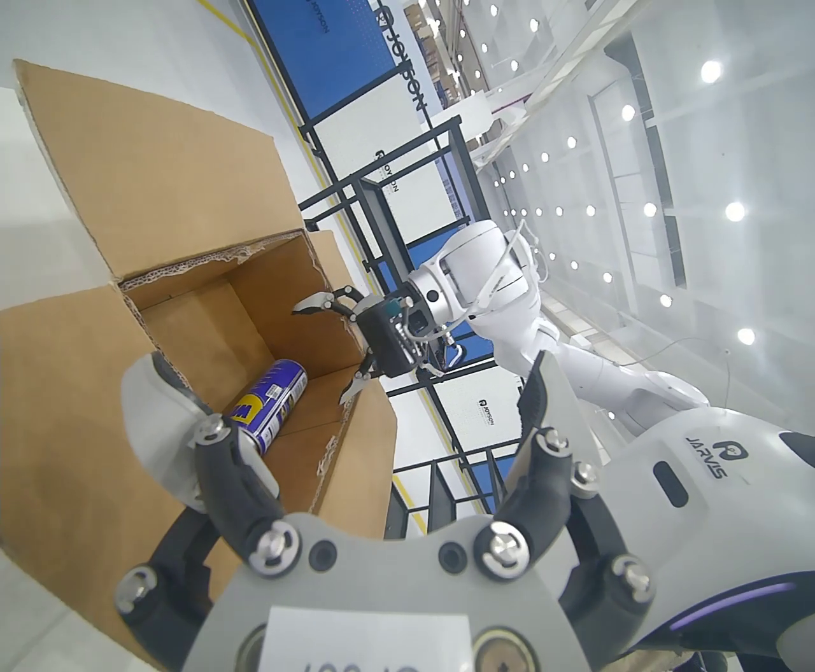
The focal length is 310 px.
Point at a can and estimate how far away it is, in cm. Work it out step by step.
Location: (272, 405)
Opposite edges: (253, 385), (288, 415)
Size in the image = √((288 - 253)² + (415 - 385)²) = 46 px
Actual size ≈ 6.0 cm
Distance from the camera = focal length · actual size / size in the image = 310 · 6.0 / 46 = 40.4 cm
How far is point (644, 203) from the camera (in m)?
4.027
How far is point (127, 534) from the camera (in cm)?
11.2
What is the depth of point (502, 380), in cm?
323.0
